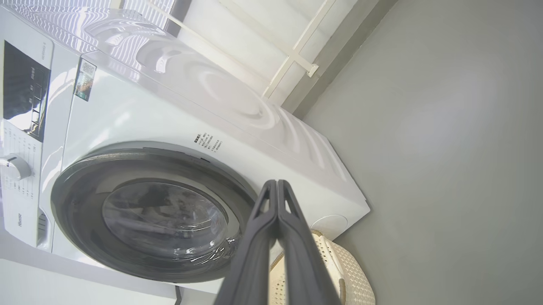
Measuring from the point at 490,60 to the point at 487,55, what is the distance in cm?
2.5

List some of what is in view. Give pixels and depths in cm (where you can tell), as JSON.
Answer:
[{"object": "door", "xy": [85, 203], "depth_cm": 41.7}, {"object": "control panel", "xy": [25, 93]}]

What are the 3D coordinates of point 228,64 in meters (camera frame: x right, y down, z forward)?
(-0.238, -0.595, 1.180)

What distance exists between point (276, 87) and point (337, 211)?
97.9 centimetres

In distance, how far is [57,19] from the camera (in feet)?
1.086

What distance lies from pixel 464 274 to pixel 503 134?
0.293 metres

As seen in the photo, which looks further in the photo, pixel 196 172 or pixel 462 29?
pixel 462 29

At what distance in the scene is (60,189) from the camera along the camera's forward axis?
375mm

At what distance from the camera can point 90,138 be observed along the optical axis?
369 mm

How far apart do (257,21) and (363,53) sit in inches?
22.50

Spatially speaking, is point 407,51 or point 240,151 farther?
point 407,51

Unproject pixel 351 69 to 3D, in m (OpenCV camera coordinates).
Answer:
(0.404, -0.498, 1.029)

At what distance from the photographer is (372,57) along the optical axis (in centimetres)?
91.9

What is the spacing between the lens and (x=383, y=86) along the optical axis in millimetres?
779

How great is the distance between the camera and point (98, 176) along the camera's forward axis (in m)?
0.374

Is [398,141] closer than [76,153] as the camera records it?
No

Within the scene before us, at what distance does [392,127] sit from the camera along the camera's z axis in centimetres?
65.7

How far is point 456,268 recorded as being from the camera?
37.2 centimetres
